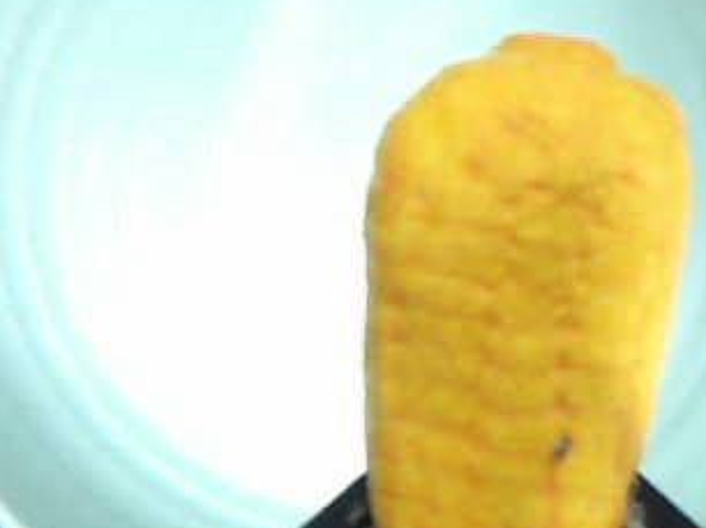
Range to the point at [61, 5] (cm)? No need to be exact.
Maybe 21 cm.
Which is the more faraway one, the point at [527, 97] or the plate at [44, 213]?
I think the plate at [44, 213].
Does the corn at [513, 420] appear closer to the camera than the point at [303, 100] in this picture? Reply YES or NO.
YES
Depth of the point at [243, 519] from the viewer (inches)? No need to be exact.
I'd estimate 10 in.
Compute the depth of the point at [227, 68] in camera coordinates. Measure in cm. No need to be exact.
22 cm.
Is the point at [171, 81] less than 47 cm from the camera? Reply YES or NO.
YES
